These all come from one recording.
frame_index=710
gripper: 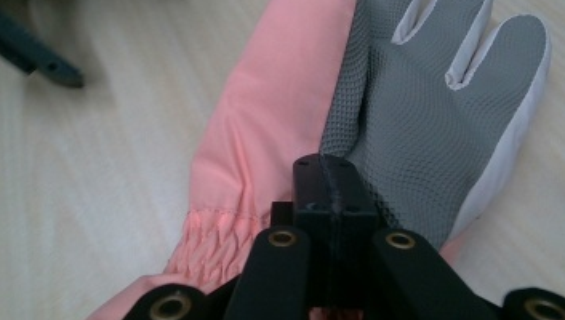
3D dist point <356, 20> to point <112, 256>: 5 in
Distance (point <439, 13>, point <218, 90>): 4 in
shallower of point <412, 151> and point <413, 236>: point <413, 236>
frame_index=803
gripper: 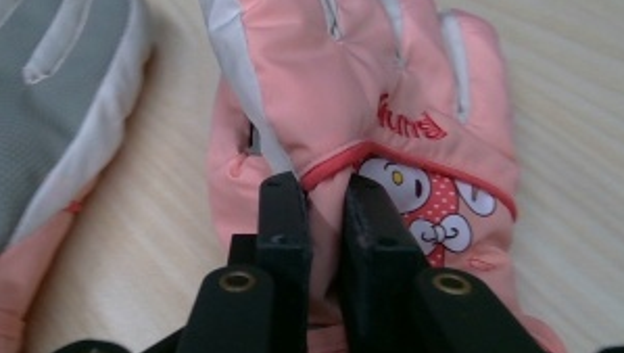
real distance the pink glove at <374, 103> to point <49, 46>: 5 in
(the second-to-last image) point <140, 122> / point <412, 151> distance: 5 in
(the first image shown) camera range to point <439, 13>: 6 in
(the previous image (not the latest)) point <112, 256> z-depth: 5 in
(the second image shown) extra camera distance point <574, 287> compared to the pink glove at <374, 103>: 2 in
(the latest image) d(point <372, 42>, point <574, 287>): 4 in
